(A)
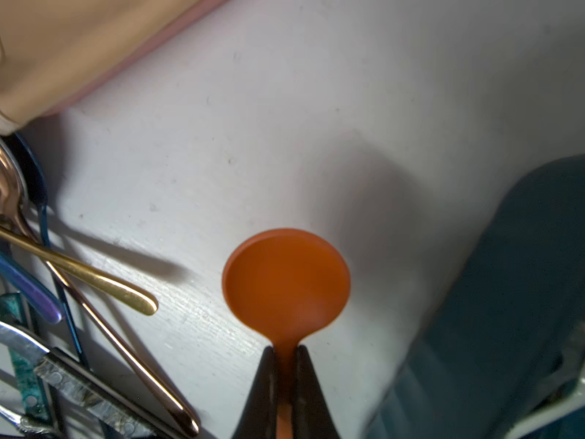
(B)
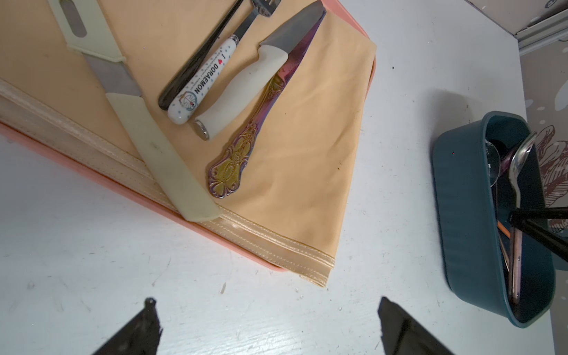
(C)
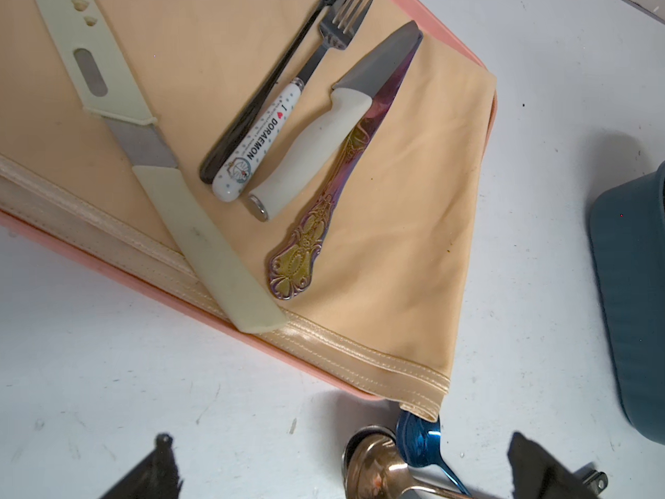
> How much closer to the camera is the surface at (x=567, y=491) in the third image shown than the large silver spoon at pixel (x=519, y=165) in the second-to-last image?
27.6 centimeters
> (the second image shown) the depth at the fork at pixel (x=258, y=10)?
21.6 centimeters
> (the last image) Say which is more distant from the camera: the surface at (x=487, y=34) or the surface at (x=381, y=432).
the surface at (x=487, y=34)
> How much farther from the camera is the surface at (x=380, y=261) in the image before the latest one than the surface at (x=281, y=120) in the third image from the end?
14.8 centimeters
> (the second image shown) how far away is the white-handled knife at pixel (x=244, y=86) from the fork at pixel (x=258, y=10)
8.0 centimeters
